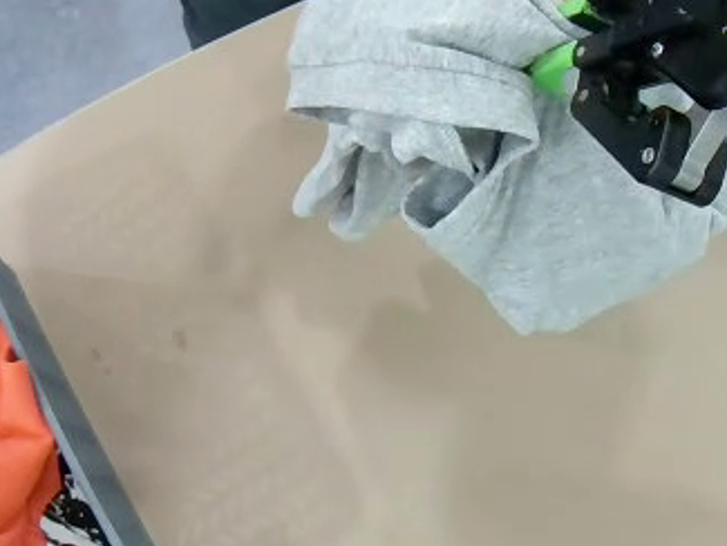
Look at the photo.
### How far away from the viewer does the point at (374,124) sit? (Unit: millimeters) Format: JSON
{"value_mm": 313}

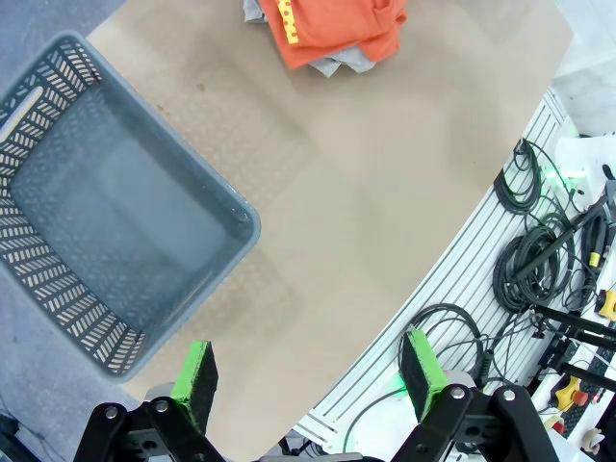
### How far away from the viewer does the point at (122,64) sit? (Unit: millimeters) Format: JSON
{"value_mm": 379}

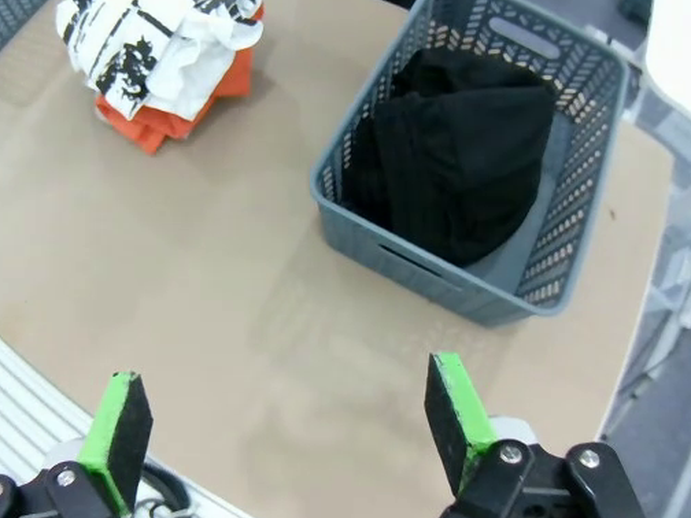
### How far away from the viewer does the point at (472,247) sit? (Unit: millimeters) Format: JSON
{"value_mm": 432}

